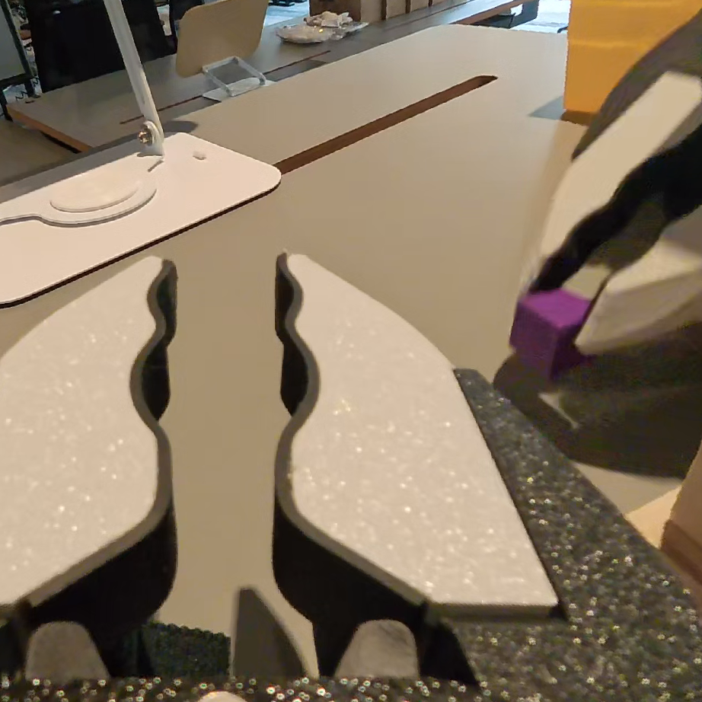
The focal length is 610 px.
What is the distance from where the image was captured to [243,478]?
0.725 ft

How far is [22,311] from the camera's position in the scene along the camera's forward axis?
299 millimetres

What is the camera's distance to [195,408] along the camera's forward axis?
0.812 feet

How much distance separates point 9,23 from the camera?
1.869 m

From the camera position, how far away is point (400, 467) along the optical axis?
0.083 meters

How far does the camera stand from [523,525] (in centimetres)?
7.9

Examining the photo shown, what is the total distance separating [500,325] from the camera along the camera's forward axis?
29.3cm

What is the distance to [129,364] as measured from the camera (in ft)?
0.298

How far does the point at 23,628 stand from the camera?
58mm
